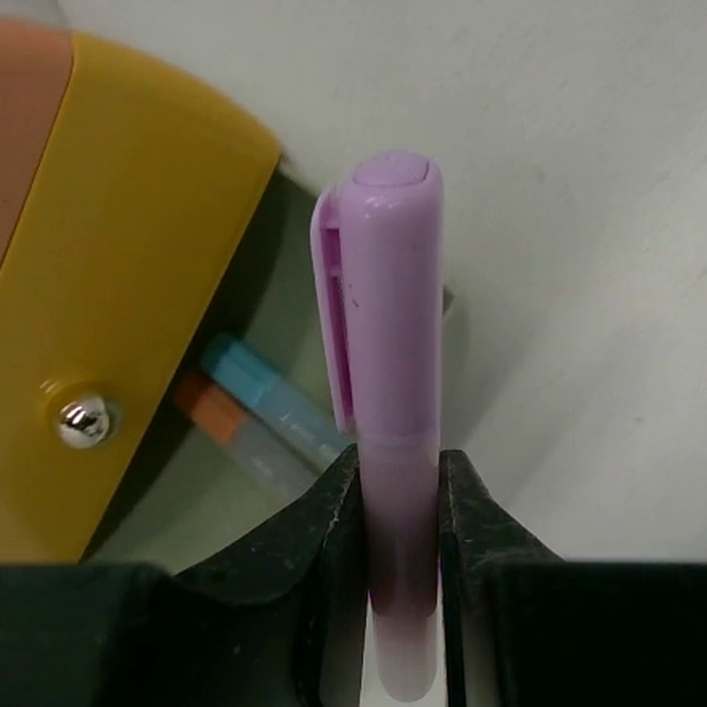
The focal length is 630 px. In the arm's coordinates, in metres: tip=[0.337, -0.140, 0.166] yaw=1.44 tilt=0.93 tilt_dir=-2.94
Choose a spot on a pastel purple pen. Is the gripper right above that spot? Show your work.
Pastel purple pen: pixel (376, 220)
Where the gripper would land: (554, 420)
Gap right in the picture ≈ 0.025 m (measured parallel to the ground, though from here the point appears left of the landing spot)
Gap up in the picture ≈ 0.041 m
Picture right, in the arm's axes = (cos(yaw), sin(yaw)) = (cos(1.44), sin(1.44)) = (0.130, 0.991)
Picture up, in the arm's axes = (-sin(yaw), cos(yaw)) = (-0.991, 0.130)
Move = gap right * picture right + gap up * picture up = 0.025 * (0.130, 0.991) + 0.041 * (-0.991, 0.130) = (-0.037, 0.030) m
Goal = tip + move = (0.337, -0.140) + (-0.037, 0.030) = (0.300, -0.110) m
Distance to move = sqrt((-0.037)^2 + 0.030^2) = 0.048 m
Lined up (within 0.02 m)? 0.048 >= 0.02, so no
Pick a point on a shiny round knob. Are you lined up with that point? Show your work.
Shiny round knob: pixel (87, 416)
Where the gripper would land: (554, 420)
Gap right in the picture ≈ -0.126 m
Gap up in the picture ≈ 0.007 m
Picture right, in the arm's axes = (cos(yaw), sin(yaw)) = (cos(1.44), sin(1.44)) = (0.130, 0.991)
Picture up, in the arm's axes = (-sin(yaw), cos(yaw)) = (-0.991, 0.130)
Move = gap right * picture right + gap up * picture up = -0.126 * (0.130, 0.991) + 0.007 * (-0.991, 0.130) = (-0.023, -0.124) m
Goal = tip + move = (0.337, -0.140) + (-0.023, -0.124) = (0.314, -0.264) m
Distance to move = sqrt((-0.023)^2 + (-0.124)^2) = 0.126 m
Lined up (within 0.02 m)? 0.126 >= 0.02, so no
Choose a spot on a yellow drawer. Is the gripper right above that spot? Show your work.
Yellow drawer: pixel (151, 175)
Where the gripper would land: (554, 420)
Gap right in the picture ≈ -0.089 m
Gap up in the picture ≈ 0.080 m
Picture right, in the arm's axes = (cos(yaw), sin(yaw)) = (cos(1.44), sin(1.44)) = (0.130, 0.991)
Picture up, in the arm's axes = (-sin(yaw), cos(yaw)) = (-0.991, 0.130)
Move = gap right * picture right + gap up * picture up = -0.089 * (0.130, 0.991) + 0.080 * (-0.991, 0.130) = (-0.091, -0.078) m
Goal = tip + move = (0.337, -0.140) + (-0.091, -0.078) = (0.246, -0.218) m
Distance to move = sqrt((-0.091)^2 + (-0.078)^2) = 0.120 m
Lined up (within 0.02 m)? 0.120 >= 0.02, so no
